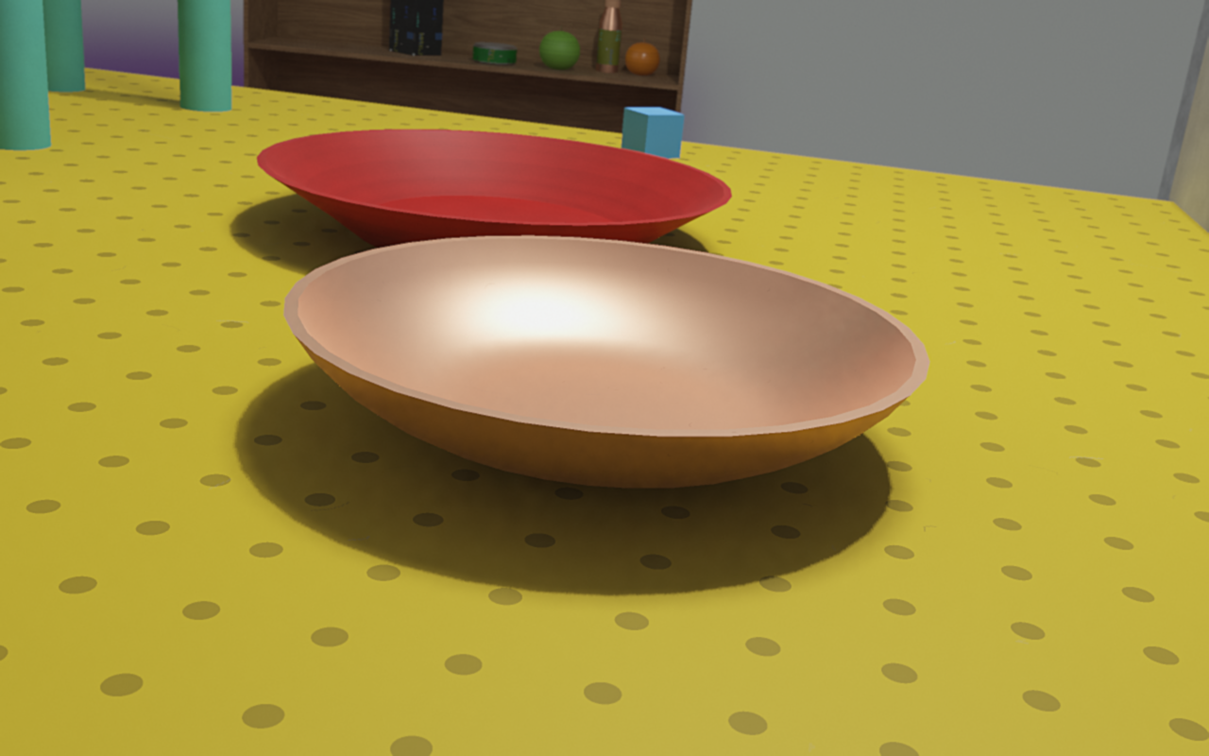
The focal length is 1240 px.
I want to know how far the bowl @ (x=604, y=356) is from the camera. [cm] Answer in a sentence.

I'd say 33.4 centimeters.

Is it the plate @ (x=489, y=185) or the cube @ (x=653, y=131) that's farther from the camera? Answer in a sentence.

The cube lies farther out.

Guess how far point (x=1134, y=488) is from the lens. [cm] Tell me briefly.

About 29.1 centimeters.

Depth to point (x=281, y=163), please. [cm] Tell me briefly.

Roughly 45.3 centimeters.

